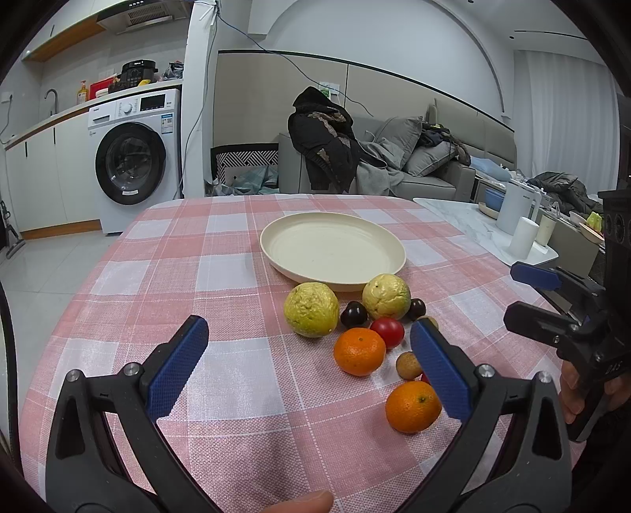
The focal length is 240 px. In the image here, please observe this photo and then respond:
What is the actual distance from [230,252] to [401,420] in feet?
0.949

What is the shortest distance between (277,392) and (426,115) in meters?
2.459

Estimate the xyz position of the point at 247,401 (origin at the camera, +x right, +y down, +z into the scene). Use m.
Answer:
(-0.045, 0.114, 0.148)

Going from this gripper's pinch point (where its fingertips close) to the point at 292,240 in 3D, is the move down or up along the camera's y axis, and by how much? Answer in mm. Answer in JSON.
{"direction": "up", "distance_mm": 44}

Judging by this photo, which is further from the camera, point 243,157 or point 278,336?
point 243,157

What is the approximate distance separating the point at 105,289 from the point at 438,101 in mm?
2539

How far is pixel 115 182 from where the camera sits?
1.027 m

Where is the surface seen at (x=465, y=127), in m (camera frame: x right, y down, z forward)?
(1.638, -1.246, 1.907)

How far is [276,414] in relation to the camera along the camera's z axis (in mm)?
142

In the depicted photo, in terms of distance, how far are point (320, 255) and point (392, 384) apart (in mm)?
203

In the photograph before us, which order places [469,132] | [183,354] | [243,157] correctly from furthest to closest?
[469,132]
[243,157]
[183,354]

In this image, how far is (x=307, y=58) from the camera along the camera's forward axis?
57.27 inches

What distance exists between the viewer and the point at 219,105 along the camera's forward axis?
4.920 ft

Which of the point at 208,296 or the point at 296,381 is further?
the point at 208,296

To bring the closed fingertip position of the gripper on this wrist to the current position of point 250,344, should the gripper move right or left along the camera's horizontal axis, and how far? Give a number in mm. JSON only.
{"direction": "left", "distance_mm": 51}

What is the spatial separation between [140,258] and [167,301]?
0.116 meters

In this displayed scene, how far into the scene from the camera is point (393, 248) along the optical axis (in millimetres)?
340

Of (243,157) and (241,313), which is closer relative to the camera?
(241,313)

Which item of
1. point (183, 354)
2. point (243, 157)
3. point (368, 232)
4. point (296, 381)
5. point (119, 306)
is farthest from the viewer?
point (243, 157)

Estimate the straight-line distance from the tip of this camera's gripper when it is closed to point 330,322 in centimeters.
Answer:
6.7

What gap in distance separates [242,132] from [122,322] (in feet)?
5.804

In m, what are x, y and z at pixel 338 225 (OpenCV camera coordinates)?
(0.049, -0.035, 0.402)

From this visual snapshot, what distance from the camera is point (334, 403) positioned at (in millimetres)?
153

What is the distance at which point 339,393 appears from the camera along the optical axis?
16.2 centimetres

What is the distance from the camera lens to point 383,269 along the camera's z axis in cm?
31.5

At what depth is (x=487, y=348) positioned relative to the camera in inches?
7.51

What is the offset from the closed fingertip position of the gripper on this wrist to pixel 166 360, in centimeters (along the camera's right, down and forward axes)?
(-5.3, 0.8, -5.9)
